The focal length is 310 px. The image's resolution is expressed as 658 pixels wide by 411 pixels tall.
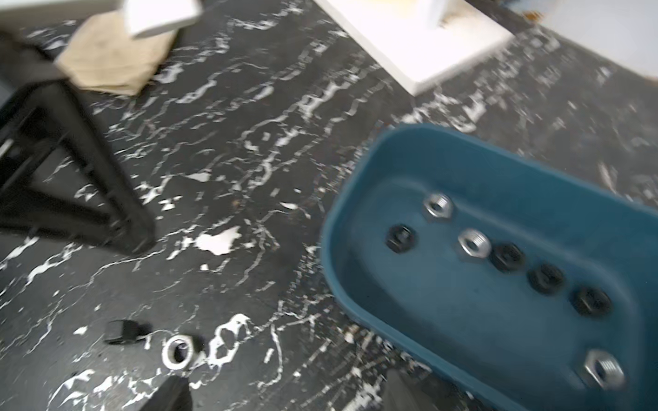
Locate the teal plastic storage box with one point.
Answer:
(484, 142)

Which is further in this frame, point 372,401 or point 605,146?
point 605,146

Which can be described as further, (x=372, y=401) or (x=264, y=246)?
(x=264, y=246)

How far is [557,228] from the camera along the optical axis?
28.3cm

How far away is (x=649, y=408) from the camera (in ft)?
0.764

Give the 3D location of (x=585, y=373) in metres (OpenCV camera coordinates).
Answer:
(0.183, 0.114, 0.250)

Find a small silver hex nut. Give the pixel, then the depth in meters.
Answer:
[177,351], 0.233 meters

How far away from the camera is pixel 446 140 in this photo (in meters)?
0.274

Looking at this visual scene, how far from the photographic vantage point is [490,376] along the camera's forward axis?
0.244 m

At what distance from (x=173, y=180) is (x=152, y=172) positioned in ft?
0.089

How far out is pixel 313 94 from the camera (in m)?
0.375

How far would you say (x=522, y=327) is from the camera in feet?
0.861

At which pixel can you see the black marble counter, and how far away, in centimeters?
[266,200], 30.3 centimeters

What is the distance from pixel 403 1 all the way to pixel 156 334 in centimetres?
47.4

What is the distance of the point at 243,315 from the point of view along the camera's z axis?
0.251m

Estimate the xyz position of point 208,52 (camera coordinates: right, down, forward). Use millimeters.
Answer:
(-163, -191, 405)

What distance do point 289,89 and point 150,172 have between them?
0.603 ft

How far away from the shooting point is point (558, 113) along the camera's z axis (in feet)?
1.241

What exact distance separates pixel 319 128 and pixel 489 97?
0.651 ft

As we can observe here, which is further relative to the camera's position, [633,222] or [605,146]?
[605,146]
